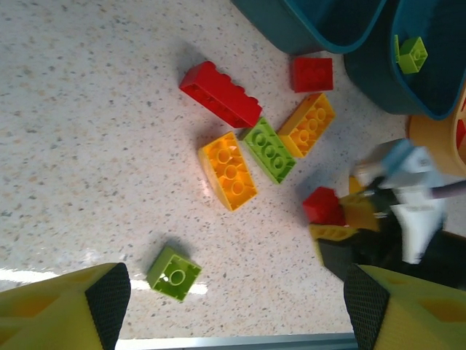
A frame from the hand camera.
[request] Could you tell me how long the red oblong brick seen at [220, 93] is in the real world, in cm?
[reply] I make the red oblong brick seen at [220, 93] about 6.9 cm.
[request] Determine whether the upturned green square brick seen at [173, 273] is narrower than 2 cm. True or false?
[reply] False
[request] Give me the range from the camera to the red square seen at [312, 74]. Use cm.
[reply] It's 27.8 cm away.
